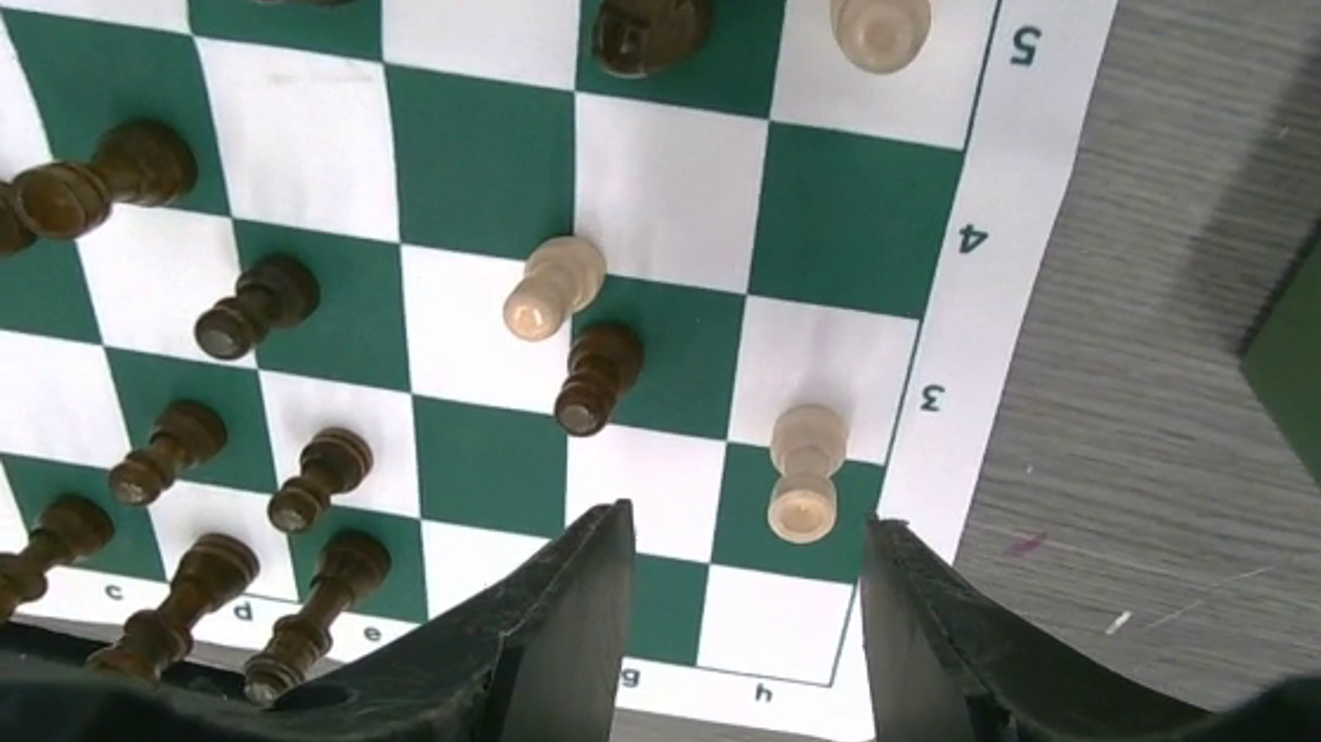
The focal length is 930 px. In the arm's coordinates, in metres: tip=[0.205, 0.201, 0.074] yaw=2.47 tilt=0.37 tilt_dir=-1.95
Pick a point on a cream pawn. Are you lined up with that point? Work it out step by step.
Cream pawn: at (809, 469)
Spot straight below the gripper: (778, 371)
Gap right in the picture ≈ 0.009 m
Gap up in the picture ≈ -0.012 m
Picture right, in the arm's axes = (cos(yaw), sin(yaw)) = (cos(2.47), sin(2.47)) = (-0.783, 0.622)
Picture up, in the arm's axes = (-sin(yaw), cos(yaw)) = (-0.622, -0.783)
Move = gap right · picture right + gap up · picture up = 0.009 · (-0.783, 0.622) + (-0.012) · (-0.622, -0.783) = (0.000, 0.015) m
Goal = tip + move = (0.205, 0.201) + (0.000, 0.015) = (0.205, 0.216) m
Distance to move = √(0.000² + 0.015²) = 0.015 m
Lined up (within 0.02 m)? 0.015 < 0.02, so yes
